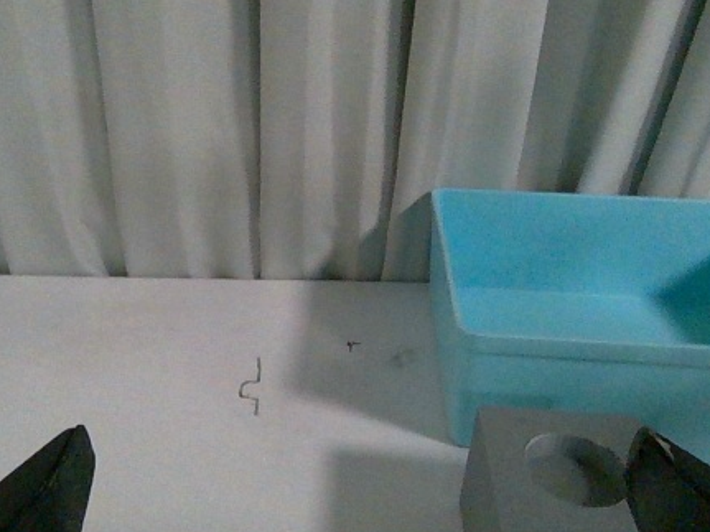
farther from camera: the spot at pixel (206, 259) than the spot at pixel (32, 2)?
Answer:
Yes
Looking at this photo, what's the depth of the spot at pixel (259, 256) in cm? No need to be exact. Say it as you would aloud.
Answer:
Sixty-five centimetres
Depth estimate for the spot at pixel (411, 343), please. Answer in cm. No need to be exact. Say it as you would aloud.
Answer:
Fifty-eight centimetres
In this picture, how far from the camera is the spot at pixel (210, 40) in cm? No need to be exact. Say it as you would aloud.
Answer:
Fifty-three centimetres
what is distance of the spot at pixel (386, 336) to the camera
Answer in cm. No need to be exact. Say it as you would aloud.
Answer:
Fifty-nine centimetres
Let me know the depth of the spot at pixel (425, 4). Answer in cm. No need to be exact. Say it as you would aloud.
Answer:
Fifty-two centimetres
